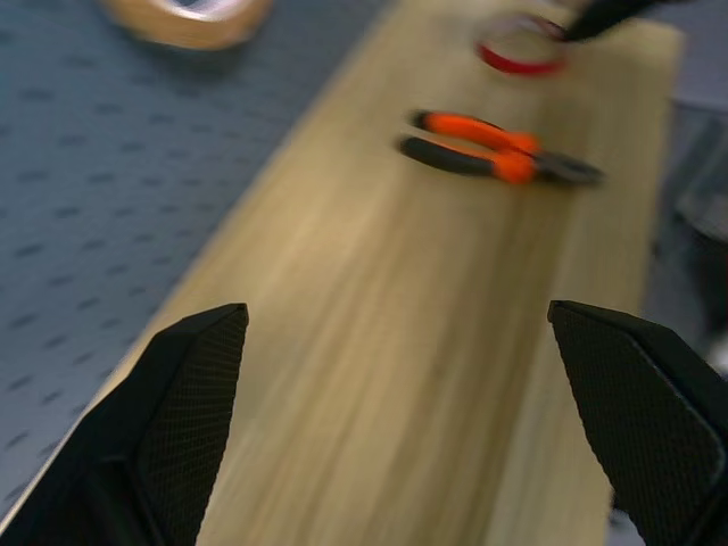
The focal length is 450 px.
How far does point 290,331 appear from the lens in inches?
11.16

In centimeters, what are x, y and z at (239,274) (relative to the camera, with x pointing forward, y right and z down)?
(30.3, -8.4, -0.1)

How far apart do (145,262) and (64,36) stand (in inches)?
4.71

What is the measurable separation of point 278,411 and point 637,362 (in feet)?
0.71

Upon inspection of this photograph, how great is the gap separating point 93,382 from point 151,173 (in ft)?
0.40

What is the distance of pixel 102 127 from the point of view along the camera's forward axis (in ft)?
0.67

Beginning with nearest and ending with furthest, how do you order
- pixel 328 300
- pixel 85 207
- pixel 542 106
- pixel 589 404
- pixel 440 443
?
pixel 589 404
pixel 85 207
pixel 440 443
pixel 328 300
pixel 542 106

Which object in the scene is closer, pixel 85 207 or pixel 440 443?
pixel 85 207

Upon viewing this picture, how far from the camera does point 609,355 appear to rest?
8.2 cm

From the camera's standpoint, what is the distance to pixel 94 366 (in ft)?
0.81

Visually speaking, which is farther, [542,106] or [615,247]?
[542,106]

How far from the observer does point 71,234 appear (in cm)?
20.7

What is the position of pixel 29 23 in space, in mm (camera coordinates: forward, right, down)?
(162, -122, -92)

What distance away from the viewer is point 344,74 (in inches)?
16.18

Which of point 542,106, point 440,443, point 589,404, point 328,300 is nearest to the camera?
point 589,404

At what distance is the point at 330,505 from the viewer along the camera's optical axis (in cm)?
23.4

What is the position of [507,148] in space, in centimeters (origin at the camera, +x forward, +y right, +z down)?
(34.9, 11.2, -9.9)

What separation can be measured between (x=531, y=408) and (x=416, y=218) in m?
0.15

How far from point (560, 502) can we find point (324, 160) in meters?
0.28

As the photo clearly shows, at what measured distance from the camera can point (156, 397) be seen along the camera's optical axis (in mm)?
64

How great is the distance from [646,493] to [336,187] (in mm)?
300

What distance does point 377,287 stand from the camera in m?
0.30

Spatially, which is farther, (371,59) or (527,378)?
(371,59)
